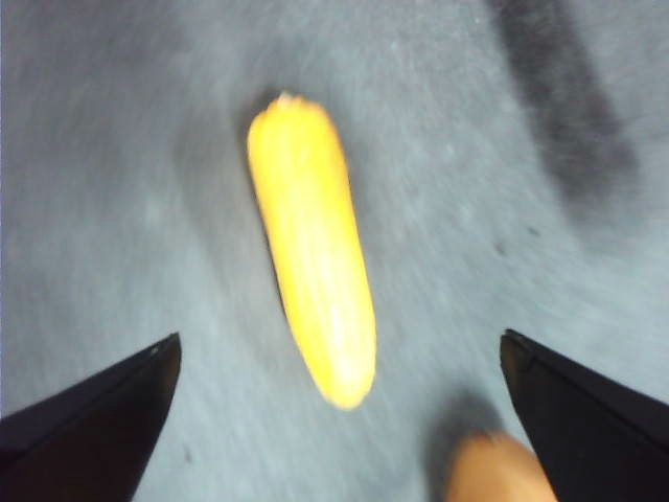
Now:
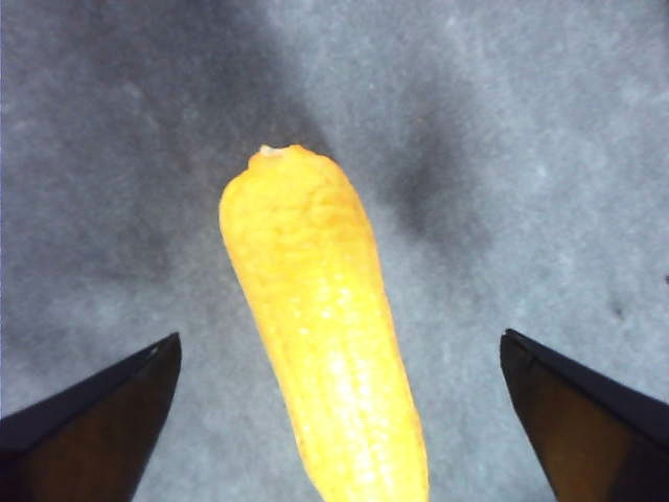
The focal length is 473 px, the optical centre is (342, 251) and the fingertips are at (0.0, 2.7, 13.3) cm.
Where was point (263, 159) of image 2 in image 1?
[281, 104]
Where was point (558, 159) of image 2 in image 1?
[460, 142]
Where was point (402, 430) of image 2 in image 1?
[362, 310]
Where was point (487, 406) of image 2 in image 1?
[414, 308]
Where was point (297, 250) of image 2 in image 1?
[302, 167]
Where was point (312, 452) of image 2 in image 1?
[298, 319]
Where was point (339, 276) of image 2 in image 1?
[327, 192]
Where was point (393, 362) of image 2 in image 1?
[358, 261]
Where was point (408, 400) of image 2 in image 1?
[366, 288]
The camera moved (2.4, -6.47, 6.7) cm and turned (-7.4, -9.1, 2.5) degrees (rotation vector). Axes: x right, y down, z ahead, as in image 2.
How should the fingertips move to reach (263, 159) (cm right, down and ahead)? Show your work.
Same point in image 1: (281, 104)
Lens distortion: small
Without the rotation = (281, 104) rotated by (7.4, 9.1, -2.5) degrees = (347, 37)
Parallax in y = 37 − 159 = -122 px
Pixels from centre = 37 − 251 = -214 px
Depth = (focal length × move down − pixels from centre × move ahead) ÷ parallax = (473 × (-6.47) − (-214) × 6.7) ÷ (-122) = (-3060.31 − (-1433.8)) ÷ (-122) = -1626.51 ÷ (-122) = 13.3 cm
Right of the camera = (x − centre x) × depth ÷ focal length = (263 − 342) × 13.3 ÷ 473 = -2.2 cm
Down from the camera = (y − centre y) × depth ÷ focal length = (159 − 251) × 13.3 ÷ 473 = -2.6 cm
From the fingertips = (right, down, depth) − fingertips = (-2.2, -2.6, 13.3) − (0.0, 2.7, 13.3) = (-2.2, -5.3, 0.0) cm
Would the fingertips close on that exact spot? no
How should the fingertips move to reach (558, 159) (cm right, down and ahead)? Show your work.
Same point in image 1: (460, 142)
Lens distortion: small
Without the rotation = (460, 142) rotated by (7.4, 9.1, -2.5) degrees = (544, 60)
Parallax in y = 60 − 159 = -99 px
Pixels from centre = 60 − 251 = -191 px
Depth = (focal length × move down − pixels from centre × move ahead) ÷ parallax = (473 × (-6.47) − (-191) × 6.7) ÷ (-99) = (-3060.31 − (-1279.7)) ÷ (-99) = -1780.61 ÷ (-99) = 18.0 cm
Right of the camera = (x − centre x) × depth ÷ focal length = (558 − 342) × 18.0 ÷ 473 = 8.2 cm
Down from the camera = (y − centre y) × depth ÷ focal length = (159 − 251) × 18.0 ÷ 473 = -3.5 cm
From the fingertips = (right, down, depth) − fingertips = (8.2, -3.5, 18.0) − (0.0, 2.7, 13.3) = (8.2, -6.2, 4.7) cm
Would the fingertips close on that exact spot? no
